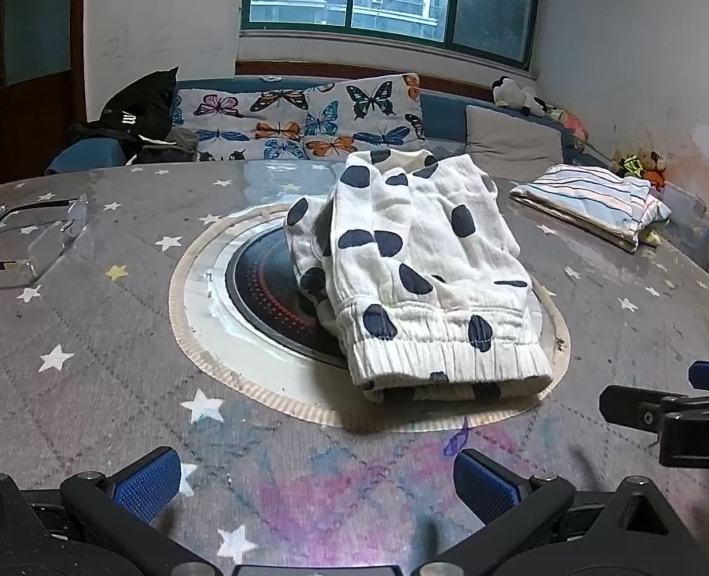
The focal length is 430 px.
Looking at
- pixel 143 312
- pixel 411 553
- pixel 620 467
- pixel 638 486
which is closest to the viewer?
pixel 638 486

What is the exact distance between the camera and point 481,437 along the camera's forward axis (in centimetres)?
21.0

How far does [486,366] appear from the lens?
0.678 feet

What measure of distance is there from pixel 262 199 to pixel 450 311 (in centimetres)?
34.6

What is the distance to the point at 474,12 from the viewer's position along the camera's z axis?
99.54 inches

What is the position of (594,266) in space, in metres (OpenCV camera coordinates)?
(0.295, -0.035, 0.464)

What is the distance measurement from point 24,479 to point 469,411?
246 millimetres

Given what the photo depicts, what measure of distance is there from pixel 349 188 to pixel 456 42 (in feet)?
9.979

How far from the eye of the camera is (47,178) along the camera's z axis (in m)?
0.569

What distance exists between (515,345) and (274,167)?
19.58 inches

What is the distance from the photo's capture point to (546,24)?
2463 mm

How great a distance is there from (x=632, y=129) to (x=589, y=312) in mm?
2262

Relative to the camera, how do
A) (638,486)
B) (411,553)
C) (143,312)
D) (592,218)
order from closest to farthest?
(638,486) < (411,553) < (143,312) < (592,218)

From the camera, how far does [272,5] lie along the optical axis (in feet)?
7.725

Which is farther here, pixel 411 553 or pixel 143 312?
pixel 143 312

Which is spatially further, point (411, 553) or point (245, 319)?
point (245, 319)

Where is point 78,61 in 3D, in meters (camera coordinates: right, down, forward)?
(-1.390, -1.270, 1.663)

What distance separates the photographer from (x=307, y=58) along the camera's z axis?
94.76 inches

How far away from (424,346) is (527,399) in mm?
92

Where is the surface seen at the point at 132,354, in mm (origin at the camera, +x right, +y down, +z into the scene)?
(-143, 40, 246)

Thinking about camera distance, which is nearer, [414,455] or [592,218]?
[414,455]

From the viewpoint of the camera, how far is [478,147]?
2.080 meters

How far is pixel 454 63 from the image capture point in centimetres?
256.9
